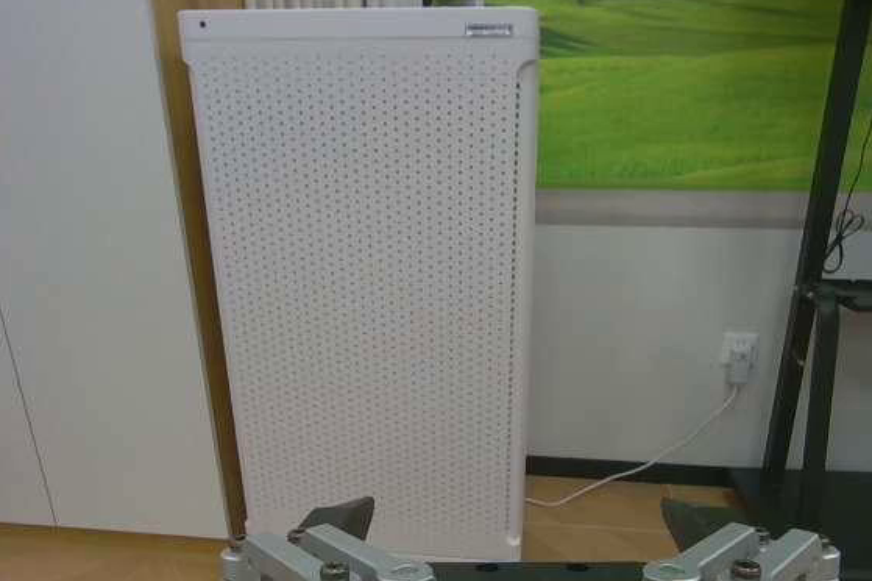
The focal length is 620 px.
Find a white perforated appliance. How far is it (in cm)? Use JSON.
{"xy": [365, 136], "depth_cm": 97.0}
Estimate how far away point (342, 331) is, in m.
1.085
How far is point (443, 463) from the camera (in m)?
1.149
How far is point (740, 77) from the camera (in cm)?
134.4
